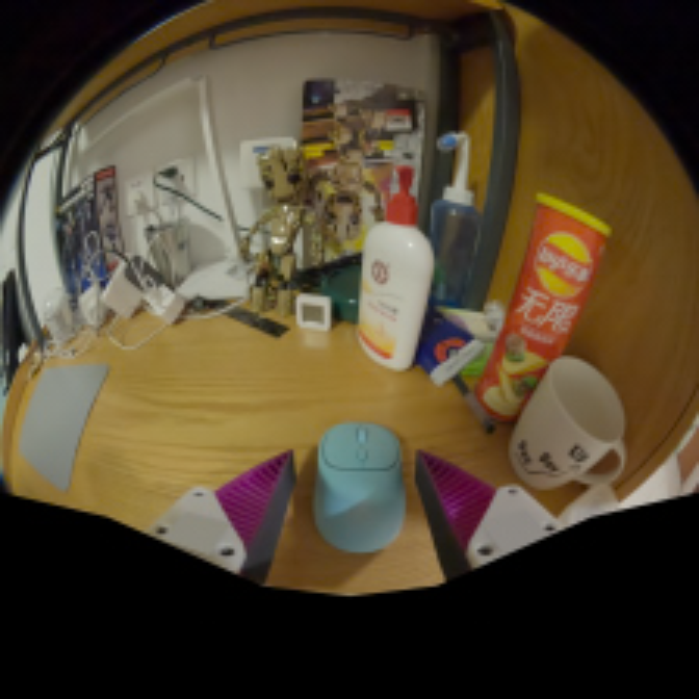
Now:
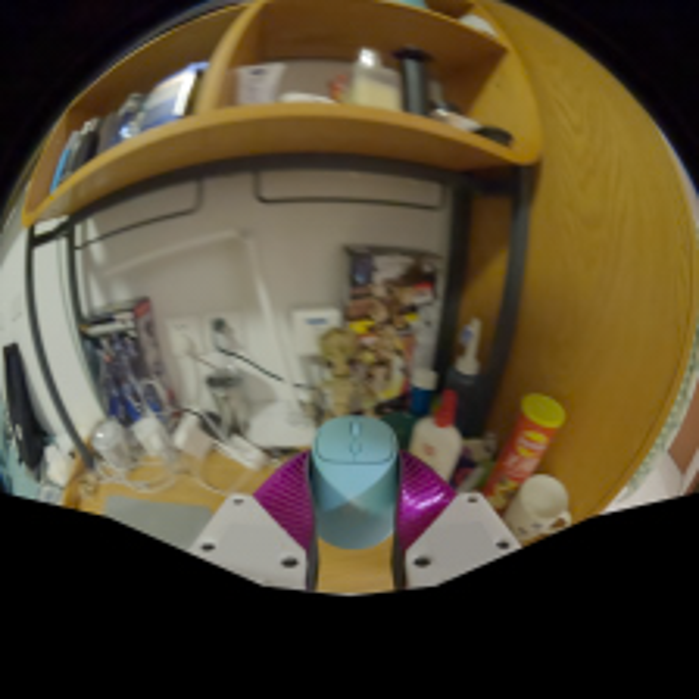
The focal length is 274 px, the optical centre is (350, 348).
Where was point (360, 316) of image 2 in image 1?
[316, 139]
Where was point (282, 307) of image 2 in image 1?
[232, 144]
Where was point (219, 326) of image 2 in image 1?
[171, 174]
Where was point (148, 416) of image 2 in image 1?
[94, 283]
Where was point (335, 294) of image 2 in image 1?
[293, 127]
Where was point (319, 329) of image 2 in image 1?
[268, 156]
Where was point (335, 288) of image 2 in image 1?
[294, 122]
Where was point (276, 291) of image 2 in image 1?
[230, 132]
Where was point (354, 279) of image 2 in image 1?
[309, 100]
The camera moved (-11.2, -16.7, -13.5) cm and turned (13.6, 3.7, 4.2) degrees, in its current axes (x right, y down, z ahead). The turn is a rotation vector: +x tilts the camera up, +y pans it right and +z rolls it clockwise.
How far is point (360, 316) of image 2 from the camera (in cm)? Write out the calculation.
In image 1: (316, 139)
Lens distortion: too large to triangulate
Depth by eye ≈ 50.8 cm
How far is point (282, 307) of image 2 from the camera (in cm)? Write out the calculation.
In image 1: (232, 144)
Lens distortion: too large to triangulate
Depth by eye ≈ 54.1 cm
